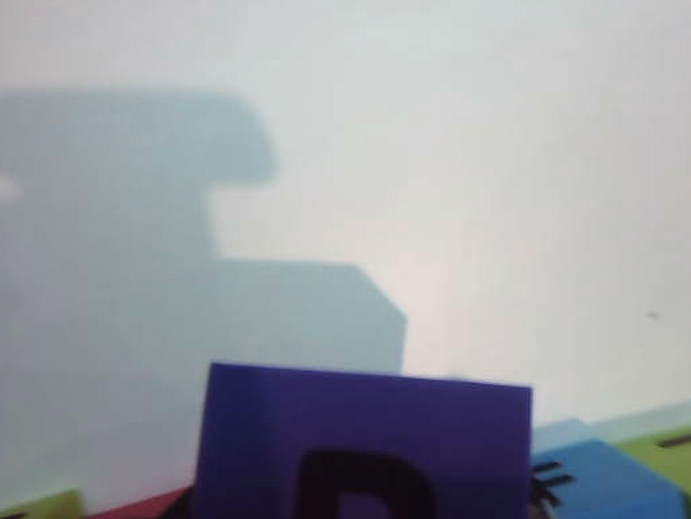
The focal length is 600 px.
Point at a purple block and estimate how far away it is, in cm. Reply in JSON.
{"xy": [459, 432], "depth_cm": 8.9}
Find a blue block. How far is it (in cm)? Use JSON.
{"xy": [623, 515], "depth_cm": 16.1}
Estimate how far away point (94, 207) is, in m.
0.187
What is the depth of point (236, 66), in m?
0.194
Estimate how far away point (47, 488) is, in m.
0.184
